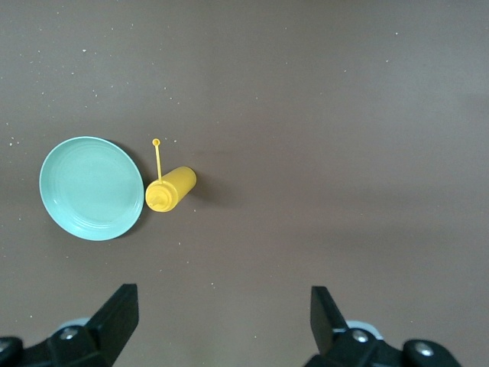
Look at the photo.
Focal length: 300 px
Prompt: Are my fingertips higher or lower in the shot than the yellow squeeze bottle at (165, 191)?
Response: lower

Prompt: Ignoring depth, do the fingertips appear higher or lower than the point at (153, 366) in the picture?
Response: higher

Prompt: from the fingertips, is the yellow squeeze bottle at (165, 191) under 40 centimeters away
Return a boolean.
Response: true

